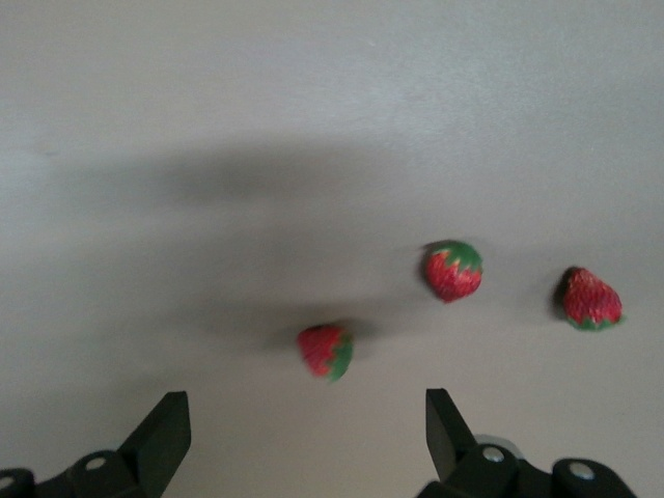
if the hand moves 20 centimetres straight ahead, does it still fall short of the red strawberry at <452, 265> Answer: no
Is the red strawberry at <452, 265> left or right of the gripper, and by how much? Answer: I'd say 3.1 inches to the right.
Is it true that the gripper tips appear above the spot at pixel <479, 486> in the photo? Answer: Yes.
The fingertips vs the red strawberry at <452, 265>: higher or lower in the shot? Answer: The fingertips are lower in the shot.
